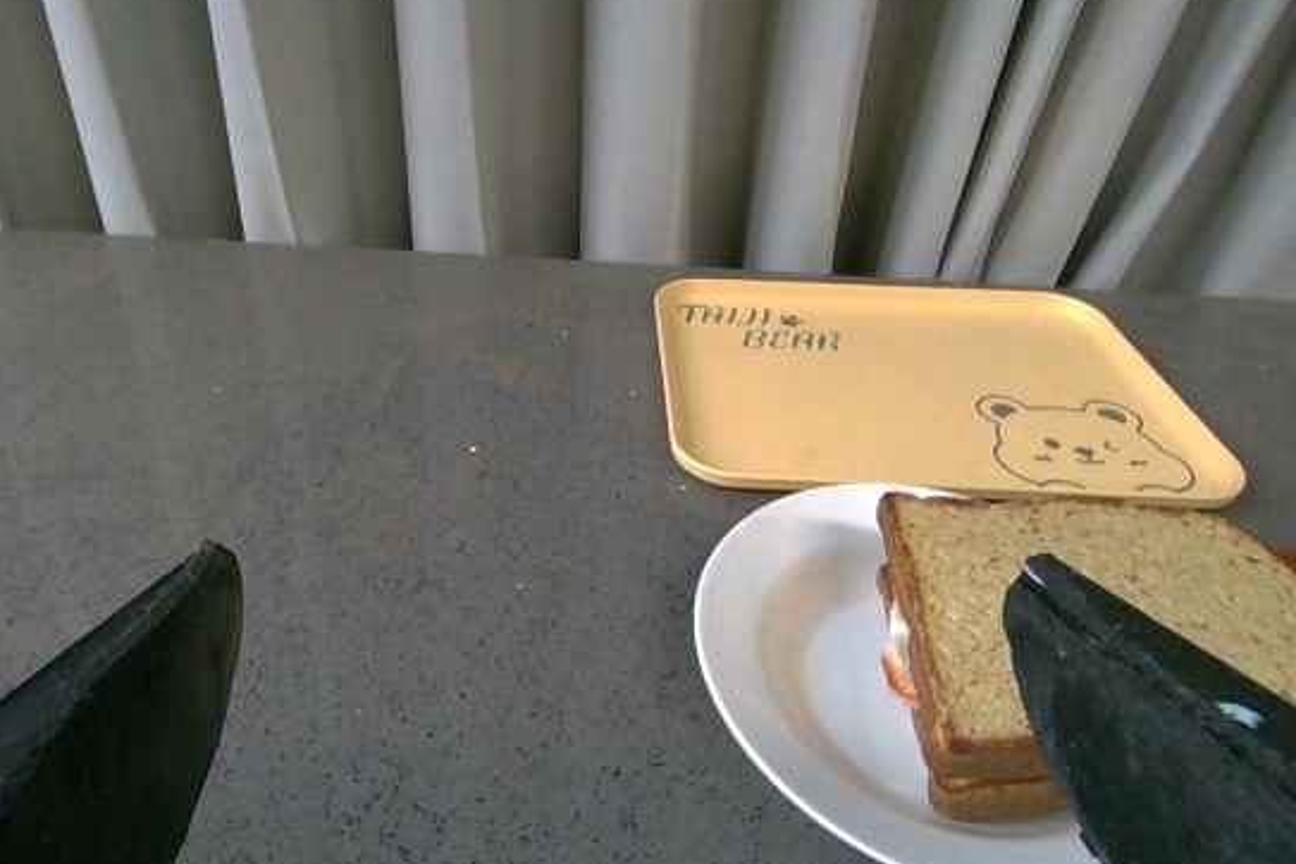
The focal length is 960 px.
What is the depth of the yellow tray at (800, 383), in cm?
56.4
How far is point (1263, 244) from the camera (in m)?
0.662
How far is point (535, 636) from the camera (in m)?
0.412
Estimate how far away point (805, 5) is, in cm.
60.2
